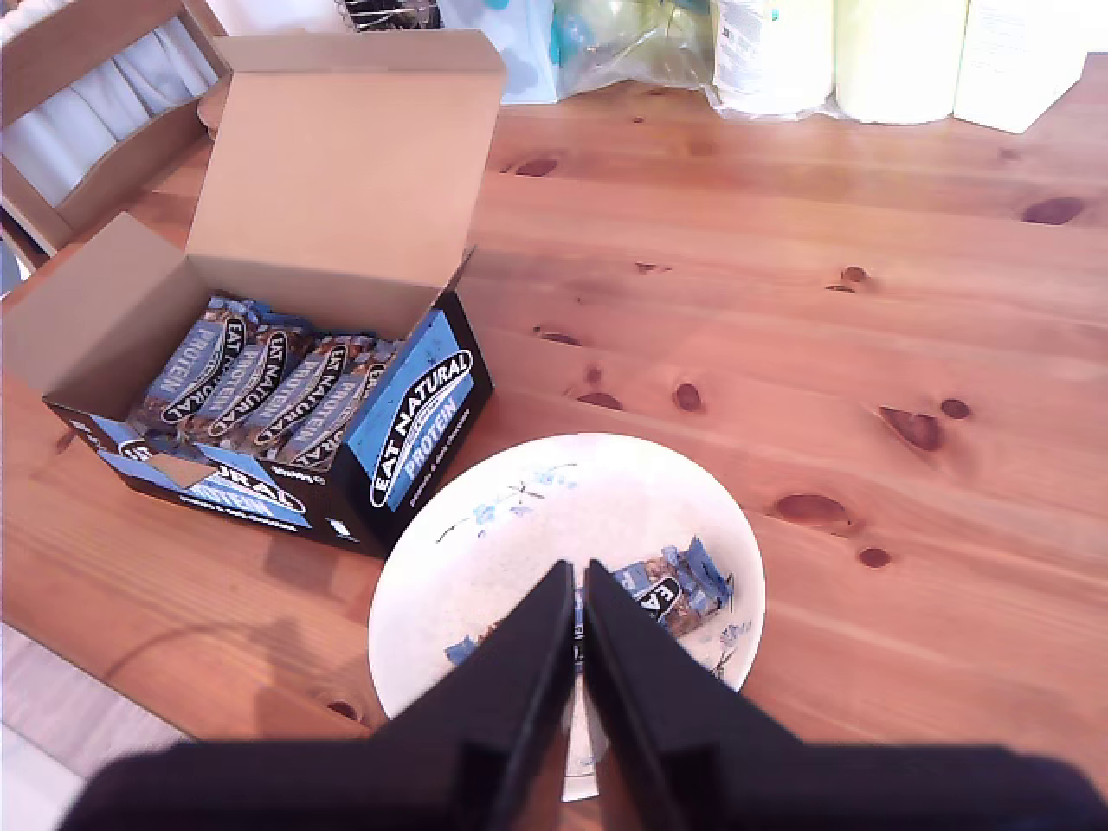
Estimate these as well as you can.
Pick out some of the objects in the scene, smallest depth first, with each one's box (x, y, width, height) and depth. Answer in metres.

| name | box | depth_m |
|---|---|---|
| blue protein bar | [445, 537, 287, 135] | 0.376 |
| white plate | [369, 435, 396, 365] | 0.433 |
| blue protein bar | [277, 341, 119, 130] | 0.474 |
| blue protein bar | [239, 334, 137, 125] | 0.493 |
| open cardboard box | [3, 31, 501, 523] | 0.515 |
| blue protein bar | [130, 296, 137, 139] | 0.536 |
| blue protein bar | [182, 319, 133, 129] | 0.547 |
| white carton | [954, 0, 135, 133] | 0.561 |
| white paper roll | [836, 0, 132, 125] | 0.599 |
| white paper roll | [713, 0, 121, 116] | 0.632 |
| clear plastic bag | [551, 0, 162, 97] | 0.742 |
| wooden chair | [2, 0, 227, 265] | 0.796 |

